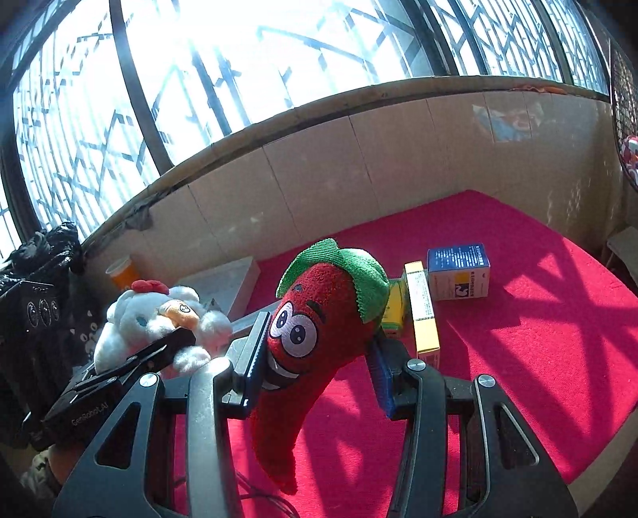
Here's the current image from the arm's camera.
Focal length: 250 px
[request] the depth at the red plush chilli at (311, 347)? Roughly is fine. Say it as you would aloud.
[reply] eighty-seven millimetres
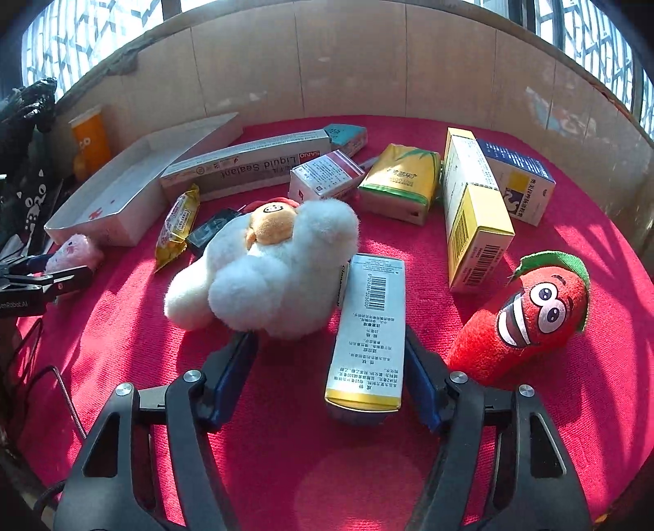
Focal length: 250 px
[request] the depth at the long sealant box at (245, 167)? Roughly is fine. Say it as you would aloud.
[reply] two hundred sixteen millimetres
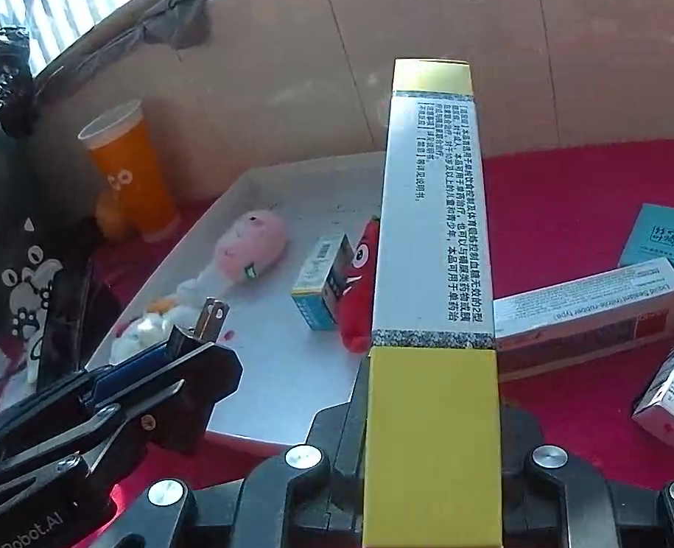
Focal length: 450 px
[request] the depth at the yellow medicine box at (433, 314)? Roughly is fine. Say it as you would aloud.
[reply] seventy-four millimetres
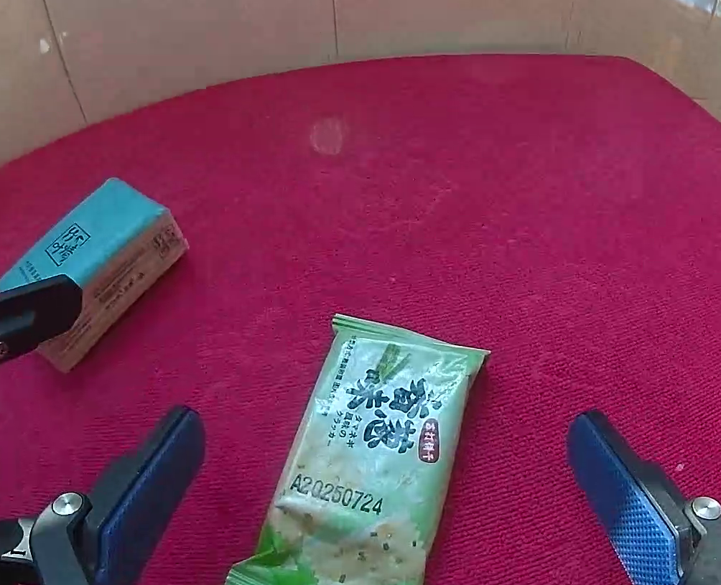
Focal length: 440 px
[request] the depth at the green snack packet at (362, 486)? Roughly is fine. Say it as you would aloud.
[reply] one hundred six millimetres
